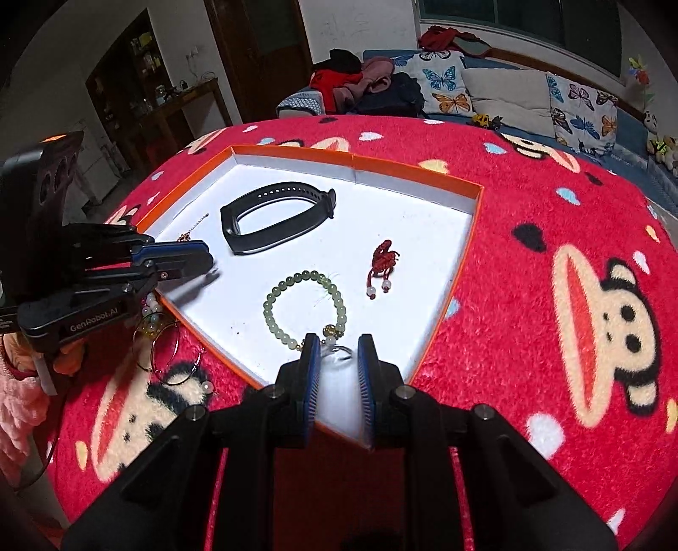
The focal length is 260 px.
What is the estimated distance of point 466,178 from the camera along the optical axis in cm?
22.1

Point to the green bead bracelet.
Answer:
(303, 303)

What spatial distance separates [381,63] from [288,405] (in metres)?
1.641

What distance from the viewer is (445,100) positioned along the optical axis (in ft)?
3.688

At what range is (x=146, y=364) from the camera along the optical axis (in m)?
0.150

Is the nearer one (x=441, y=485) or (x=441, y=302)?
(x=441, y=485)

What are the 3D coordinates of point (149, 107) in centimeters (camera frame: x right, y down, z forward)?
(-180.5, -160.4, 156.0)

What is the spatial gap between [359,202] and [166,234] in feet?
0.701

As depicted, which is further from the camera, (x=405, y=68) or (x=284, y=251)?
(x=405, y=68)

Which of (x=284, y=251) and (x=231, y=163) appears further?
(x=231, y=163)

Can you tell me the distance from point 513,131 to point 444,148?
1.265m

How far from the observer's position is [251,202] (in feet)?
0.731

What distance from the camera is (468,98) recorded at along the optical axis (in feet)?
3.672

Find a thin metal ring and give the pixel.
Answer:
[335,349]

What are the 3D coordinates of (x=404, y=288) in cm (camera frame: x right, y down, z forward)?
(4.0, 0.8, 15.8)

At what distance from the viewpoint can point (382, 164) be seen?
0.204 metres

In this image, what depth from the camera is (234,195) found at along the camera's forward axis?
0.258 meters

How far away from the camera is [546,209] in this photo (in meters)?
0.183

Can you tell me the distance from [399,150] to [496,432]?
11.30 inches
